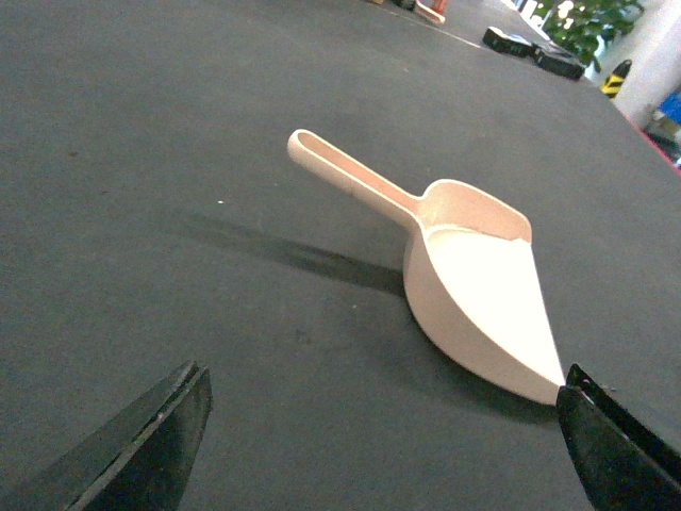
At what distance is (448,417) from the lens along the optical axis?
0.998ft

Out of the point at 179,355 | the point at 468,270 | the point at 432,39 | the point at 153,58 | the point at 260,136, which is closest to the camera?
the point at 179,355

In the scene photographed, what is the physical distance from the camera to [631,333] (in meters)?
0.44

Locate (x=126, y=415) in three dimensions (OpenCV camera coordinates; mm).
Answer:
(-43, 29, 79)

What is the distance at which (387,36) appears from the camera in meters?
1.04

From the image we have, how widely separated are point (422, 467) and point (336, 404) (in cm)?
6.9

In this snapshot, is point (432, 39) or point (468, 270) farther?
point (432, 39)

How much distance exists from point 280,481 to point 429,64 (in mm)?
949

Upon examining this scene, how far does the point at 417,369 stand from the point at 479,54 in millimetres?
1125

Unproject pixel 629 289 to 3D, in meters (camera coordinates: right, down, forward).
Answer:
(0.337, 0.034, 0.511)

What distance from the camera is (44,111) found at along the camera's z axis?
1.401ft

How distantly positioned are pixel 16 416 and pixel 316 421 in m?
0.17

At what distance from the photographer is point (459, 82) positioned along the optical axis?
0.93 metres

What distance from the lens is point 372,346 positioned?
33.1 centimetres

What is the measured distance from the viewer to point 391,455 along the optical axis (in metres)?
0.27

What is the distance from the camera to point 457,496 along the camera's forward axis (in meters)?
0.27

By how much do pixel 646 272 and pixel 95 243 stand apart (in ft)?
2.07

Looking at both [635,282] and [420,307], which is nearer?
[420,307]

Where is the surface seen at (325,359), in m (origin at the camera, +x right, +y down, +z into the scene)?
(-0.020, 0.072, 0.310)

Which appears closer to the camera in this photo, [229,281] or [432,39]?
[229,281]

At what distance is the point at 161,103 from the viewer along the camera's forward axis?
0.50 metres

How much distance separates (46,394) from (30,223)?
5.92 inches

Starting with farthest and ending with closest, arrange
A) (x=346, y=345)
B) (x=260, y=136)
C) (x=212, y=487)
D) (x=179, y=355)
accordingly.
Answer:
(x=260, y=136), (x=346, y=345), (x=179, y=355), (x=212, y=487)
